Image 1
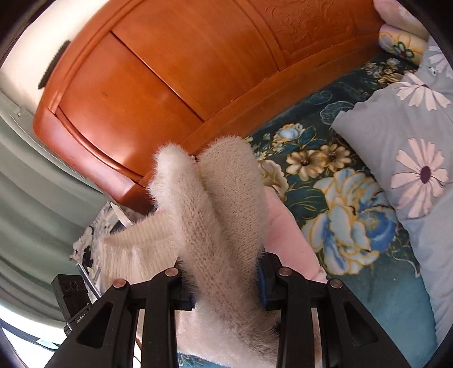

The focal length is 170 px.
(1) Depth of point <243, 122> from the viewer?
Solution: 44.1 cm
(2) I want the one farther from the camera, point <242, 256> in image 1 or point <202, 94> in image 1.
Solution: point <202, 94> in image 1
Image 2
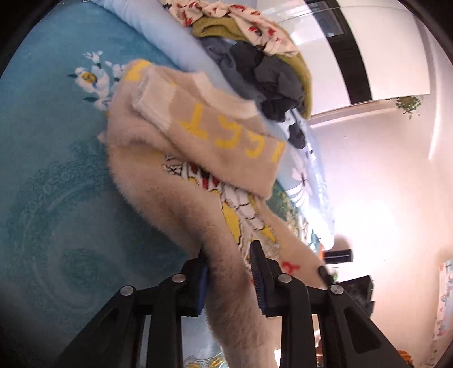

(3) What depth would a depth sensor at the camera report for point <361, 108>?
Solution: 219.9 cm
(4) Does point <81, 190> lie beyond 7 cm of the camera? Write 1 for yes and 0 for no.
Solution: 1
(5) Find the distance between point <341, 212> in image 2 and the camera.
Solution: 210.3 cm
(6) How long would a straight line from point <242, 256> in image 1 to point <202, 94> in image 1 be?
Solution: 46.6 cm
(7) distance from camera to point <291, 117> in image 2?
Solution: 51.2 cm
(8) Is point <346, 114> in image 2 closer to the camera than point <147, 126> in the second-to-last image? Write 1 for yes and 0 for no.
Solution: 0
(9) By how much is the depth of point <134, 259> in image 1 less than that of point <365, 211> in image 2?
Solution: 172.3 cm
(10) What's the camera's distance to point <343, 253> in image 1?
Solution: 21.0 cm
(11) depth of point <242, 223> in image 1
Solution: 10.4 cm
